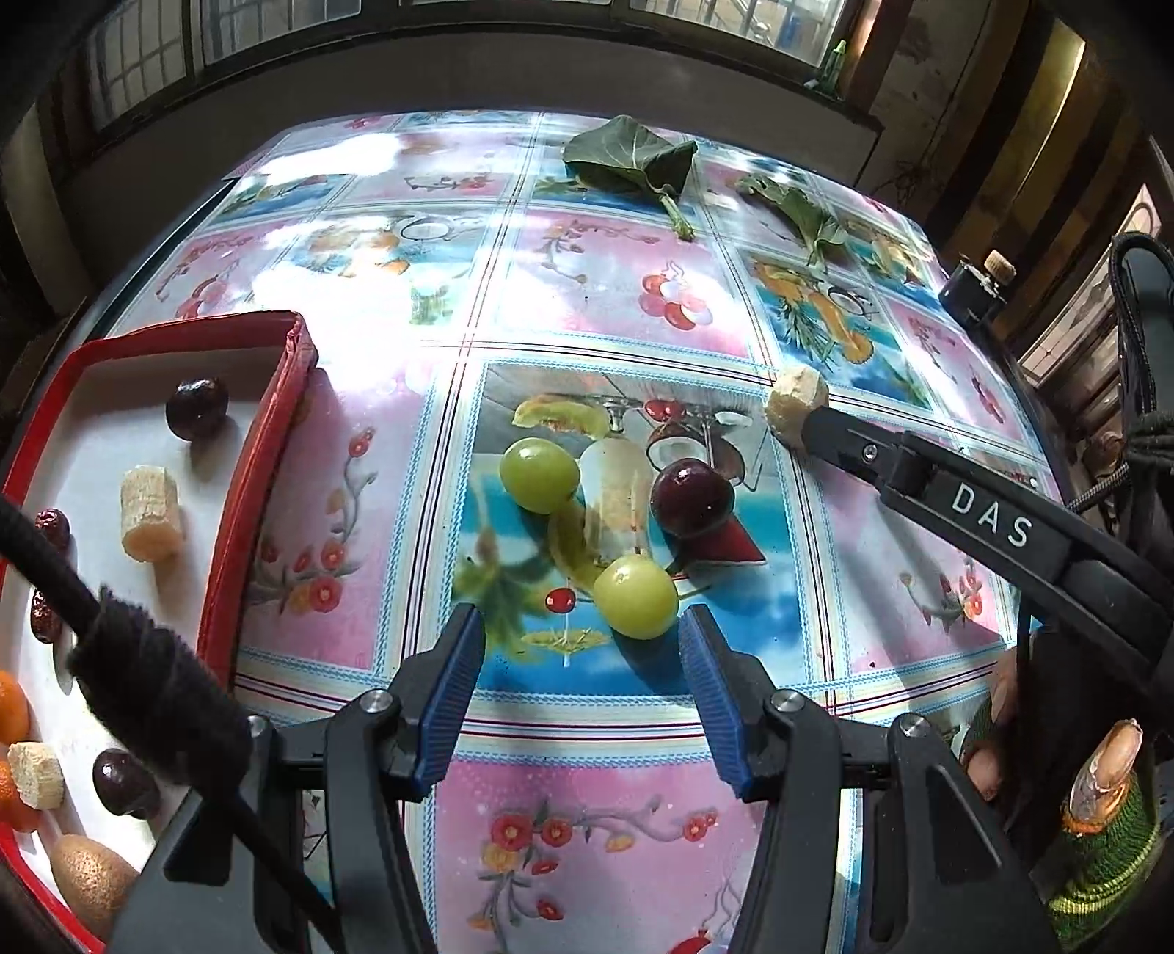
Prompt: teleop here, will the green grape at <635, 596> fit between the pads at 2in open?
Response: yes

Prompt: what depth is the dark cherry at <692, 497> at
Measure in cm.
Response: The depth is 14.1cm.

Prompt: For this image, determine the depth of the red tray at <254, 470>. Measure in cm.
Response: 11.7cm or so.

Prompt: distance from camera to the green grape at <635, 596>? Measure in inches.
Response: 4.9in.

